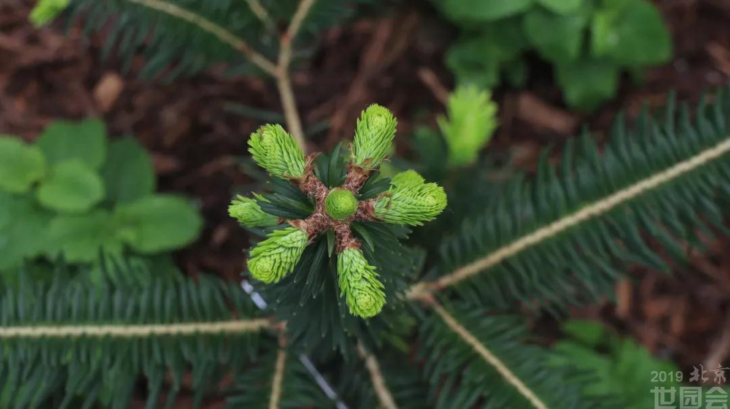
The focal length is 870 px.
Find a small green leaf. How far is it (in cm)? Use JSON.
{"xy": [157, 223], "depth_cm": 44.4}
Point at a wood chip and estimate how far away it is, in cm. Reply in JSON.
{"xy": [545, 115], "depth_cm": 52.9}
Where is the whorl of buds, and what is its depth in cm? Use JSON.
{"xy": [332, 207], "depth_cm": 28.3}
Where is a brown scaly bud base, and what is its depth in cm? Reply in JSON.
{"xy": [320, 210], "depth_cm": 29.7}
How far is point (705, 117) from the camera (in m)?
0.364
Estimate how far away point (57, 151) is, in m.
0.459
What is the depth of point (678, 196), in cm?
35.4
